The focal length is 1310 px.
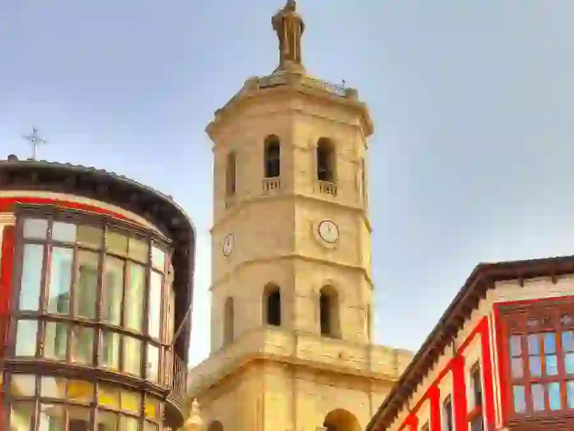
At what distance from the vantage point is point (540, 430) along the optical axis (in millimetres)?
35827

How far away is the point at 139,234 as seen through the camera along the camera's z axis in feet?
107

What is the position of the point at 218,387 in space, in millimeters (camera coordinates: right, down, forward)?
(-3249, 8111, 61804)

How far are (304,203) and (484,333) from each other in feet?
90.5

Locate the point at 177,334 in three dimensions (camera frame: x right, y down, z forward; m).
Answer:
(-3.02, 3.30, 36.08)

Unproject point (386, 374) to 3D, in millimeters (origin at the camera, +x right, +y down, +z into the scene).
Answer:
(4660, 7461, 61456)

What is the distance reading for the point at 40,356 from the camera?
29823 mm

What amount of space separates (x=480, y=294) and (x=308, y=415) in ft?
75.2

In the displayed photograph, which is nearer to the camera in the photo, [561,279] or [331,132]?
[561,279]

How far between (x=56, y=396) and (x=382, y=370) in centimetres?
3348

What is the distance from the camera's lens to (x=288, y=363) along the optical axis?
59.9m

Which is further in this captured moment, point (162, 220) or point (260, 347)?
point (260, 347)

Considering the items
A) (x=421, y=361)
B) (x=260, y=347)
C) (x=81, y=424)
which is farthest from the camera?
(x=260, y=347)

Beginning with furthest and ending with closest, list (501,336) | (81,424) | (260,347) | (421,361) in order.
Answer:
(260,347)
(421,361)
(501,336)
(81,424)

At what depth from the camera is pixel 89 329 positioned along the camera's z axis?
3062cm

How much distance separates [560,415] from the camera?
35781 millimetres

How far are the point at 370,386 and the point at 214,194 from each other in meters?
14.0

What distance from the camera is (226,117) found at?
69.0m

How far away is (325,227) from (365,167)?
17.8ft

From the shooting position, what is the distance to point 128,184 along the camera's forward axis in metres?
32.7

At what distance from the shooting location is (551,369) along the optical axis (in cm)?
3637

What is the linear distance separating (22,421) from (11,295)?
303 centimetres

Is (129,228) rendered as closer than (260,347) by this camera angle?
Yes
